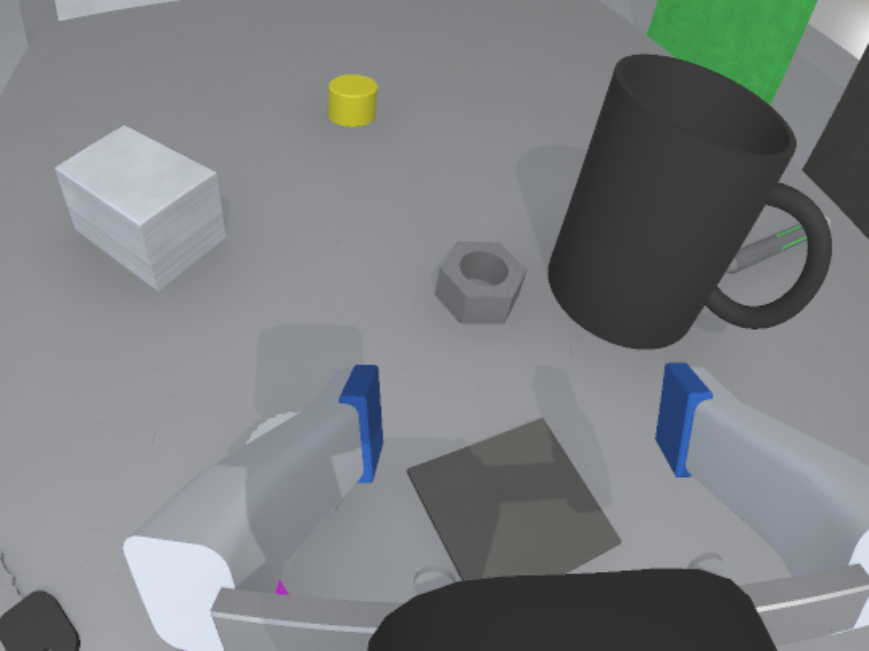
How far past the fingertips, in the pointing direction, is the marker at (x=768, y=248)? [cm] 17.1 cm
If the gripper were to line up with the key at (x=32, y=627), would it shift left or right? left
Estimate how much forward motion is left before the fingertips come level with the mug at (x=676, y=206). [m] 0.068 m
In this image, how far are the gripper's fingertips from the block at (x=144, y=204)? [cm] 16.7 cm
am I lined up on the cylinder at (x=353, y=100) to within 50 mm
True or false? false
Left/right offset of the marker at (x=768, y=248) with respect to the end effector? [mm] right by 154 mm
